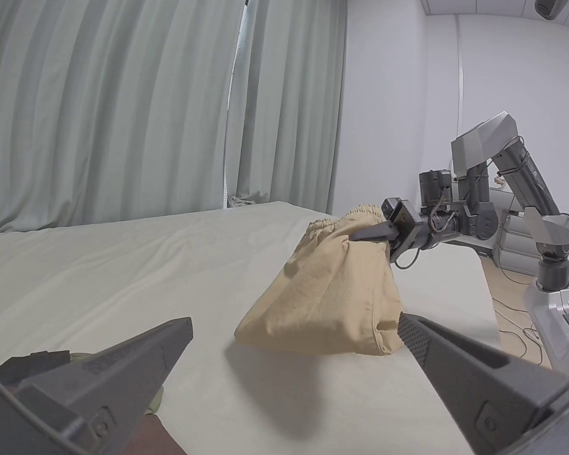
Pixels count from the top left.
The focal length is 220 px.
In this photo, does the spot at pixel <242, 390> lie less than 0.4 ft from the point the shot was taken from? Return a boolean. false
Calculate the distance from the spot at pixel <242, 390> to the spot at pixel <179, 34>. 4.9 ft
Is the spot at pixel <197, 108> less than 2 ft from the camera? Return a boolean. false
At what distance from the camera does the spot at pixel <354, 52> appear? 6.2 ft
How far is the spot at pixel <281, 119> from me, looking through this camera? 5.4 ft
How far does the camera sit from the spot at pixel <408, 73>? 5.5 ft
